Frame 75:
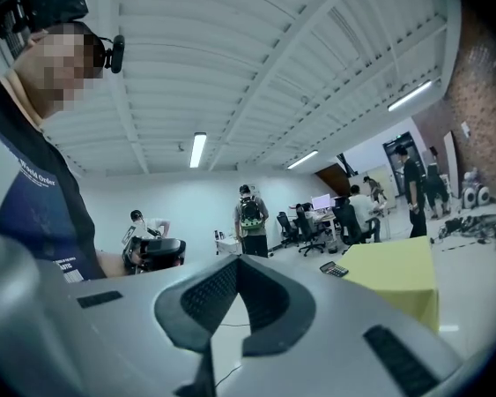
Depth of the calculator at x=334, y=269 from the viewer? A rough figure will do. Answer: The camera is 70 centimetres from the calculator at x=334, y=269.
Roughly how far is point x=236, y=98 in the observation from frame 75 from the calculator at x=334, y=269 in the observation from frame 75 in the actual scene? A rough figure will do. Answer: They're about 229 centimetres apart.
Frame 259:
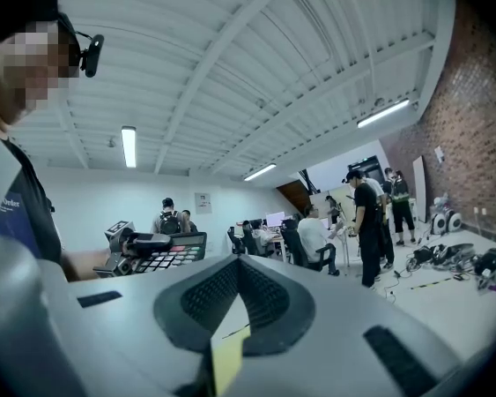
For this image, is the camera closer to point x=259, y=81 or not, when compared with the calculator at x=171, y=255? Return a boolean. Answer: false
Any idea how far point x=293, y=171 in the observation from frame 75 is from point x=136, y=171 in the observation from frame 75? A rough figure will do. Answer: Close to 542 centimetres.
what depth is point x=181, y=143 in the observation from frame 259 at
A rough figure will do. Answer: Estimated at 235 centimetres.
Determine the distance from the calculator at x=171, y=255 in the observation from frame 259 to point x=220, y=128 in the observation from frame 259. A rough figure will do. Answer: ~243 centimetres
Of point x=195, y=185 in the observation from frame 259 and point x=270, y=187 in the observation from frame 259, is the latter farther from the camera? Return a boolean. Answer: true
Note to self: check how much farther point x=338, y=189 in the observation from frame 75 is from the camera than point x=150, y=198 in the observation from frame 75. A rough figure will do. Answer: Point x=338, y=189 in the observation from frame 75 is farther by 323 centimetres.
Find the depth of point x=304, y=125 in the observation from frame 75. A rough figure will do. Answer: Approximately 252 centimetres.
